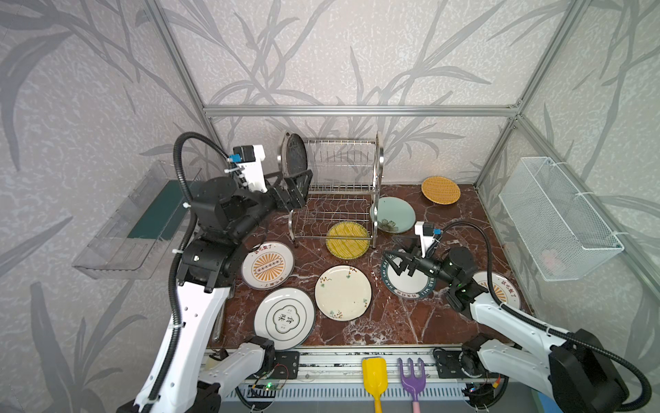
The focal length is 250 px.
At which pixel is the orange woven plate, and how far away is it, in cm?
(442, 191), 121.5 cm
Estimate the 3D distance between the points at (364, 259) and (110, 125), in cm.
84.8
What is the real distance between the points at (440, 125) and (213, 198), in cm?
95.1
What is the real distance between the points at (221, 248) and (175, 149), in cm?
16.2
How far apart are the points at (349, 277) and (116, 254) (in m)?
0.67
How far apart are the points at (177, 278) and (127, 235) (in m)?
0.41
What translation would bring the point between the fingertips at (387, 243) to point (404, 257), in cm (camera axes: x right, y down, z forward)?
3.0, 2.3, -8.7
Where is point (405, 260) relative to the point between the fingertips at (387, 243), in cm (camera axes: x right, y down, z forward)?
3.1, 3.0, -8.8
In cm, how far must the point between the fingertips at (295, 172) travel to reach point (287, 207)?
11.1
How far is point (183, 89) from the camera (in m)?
0.88
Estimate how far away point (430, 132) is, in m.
1.07
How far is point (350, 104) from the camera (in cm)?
97.4
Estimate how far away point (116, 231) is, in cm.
63.1
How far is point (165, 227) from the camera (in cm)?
62.5
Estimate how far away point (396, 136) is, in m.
1.09
